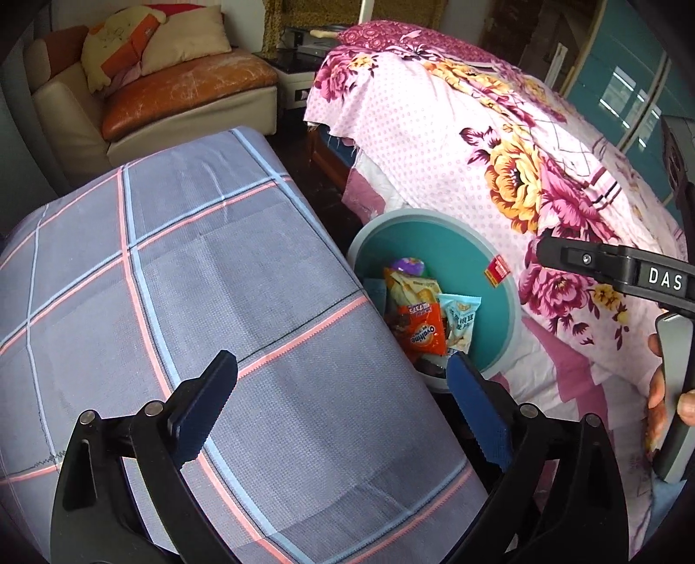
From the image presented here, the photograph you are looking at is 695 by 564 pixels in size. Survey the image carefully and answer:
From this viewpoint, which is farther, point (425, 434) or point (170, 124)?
point (170, 124)

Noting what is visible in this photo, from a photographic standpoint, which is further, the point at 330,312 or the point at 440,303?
the point at 440,303

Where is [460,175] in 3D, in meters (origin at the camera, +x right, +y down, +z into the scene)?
(0.169, -0.149, 0.326)

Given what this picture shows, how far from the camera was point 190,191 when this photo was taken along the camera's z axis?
237mm

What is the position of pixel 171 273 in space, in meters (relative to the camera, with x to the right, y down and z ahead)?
(-0.139, -0.008, 0.190)

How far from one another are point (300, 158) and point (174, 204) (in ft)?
3.020

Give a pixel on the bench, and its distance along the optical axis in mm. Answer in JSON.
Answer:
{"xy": [173, 282], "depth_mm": 187}

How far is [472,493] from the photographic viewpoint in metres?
0.137

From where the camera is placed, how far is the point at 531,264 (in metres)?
0.272

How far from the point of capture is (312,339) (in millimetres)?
183

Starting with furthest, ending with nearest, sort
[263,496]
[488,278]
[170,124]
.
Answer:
[170,124] > [488,278] > [263,496]

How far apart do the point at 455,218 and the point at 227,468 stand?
0.380 m

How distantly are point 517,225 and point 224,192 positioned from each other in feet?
1.152

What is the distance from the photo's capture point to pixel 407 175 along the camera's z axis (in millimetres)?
394

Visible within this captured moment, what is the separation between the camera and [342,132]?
1.533ft

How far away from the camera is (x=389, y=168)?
0.428m

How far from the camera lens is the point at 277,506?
0.122 m

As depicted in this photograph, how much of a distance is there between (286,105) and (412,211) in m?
1.075
